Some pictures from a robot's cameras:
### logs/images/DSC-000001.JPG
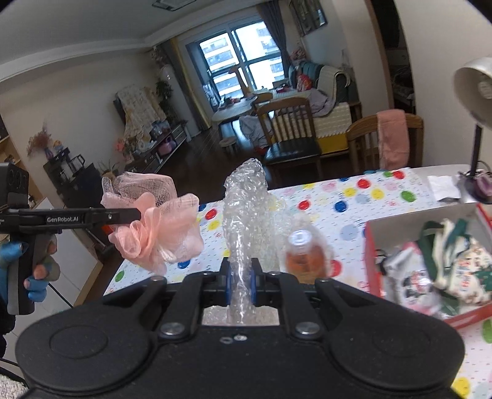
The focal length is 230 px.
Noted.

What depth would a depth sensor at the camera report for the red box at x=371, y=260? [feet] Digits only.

1.1

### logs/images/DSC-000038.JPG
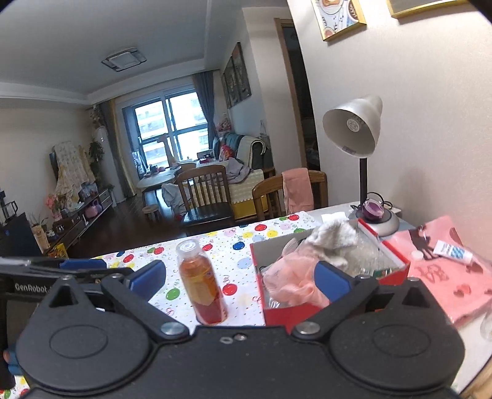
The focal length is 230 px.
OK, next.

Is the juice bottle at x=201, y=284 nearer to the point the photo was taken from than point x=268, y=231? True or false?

True.

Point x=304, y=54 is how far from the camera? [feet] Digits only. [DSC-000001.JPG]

11.1

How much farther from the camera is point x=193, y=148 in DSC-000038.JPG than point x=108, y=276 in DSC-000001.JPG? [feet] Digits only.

9.2

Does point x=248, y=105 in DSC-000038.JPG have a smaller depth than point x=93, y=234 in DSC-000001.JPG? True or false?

False.

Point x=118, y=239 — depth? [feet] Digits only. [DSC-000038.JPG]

8.7

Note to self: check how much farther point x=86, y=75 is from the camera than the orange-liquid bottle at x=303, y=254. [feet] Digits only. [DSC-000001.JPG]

6.4

